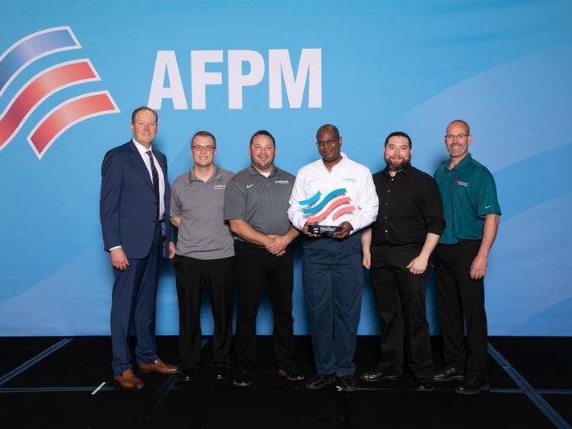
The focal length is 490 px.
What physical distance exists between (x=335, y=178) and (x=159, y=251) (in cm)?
141

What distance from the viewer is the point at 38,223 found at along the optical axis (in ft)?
14.6

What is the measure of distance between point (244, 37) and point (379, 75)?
1.23m

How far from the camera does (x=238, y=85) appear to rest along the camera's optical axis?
4.30 metres

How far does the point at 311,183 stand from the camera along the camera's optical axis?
3235 mm

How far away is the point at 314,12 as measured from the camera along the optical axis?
4.23m

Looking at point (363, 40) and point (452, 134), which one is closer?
point (452, 134)

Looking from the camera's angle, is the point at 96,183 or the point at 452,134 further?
the point at 96,183

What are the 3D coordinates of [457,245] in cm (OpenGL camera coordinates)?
(115, -21, -326)

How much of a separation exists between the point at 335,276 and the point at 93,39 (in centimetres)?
304

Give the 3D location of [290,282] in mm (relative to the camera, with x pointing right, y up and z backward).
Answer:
(29, -480, -3451)

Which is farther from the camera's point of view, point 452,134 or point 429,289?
point 429,289

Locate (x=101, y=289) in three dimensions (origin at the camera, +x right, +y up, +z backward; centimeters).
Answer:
(-169, -69, -449)

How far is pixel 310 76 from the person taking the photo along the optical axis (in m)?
4.26

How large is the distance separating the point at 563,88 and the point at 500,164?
2.75 feet

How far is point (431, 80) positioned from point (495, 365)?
7.88 feet

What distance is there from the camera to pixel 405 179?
324 cm

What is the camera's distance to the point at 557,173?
4.23m

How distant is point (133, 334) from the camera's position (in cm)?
447

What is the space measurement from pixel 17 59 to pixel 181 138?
5.33 feet

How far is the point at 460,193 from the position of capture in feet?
10.6
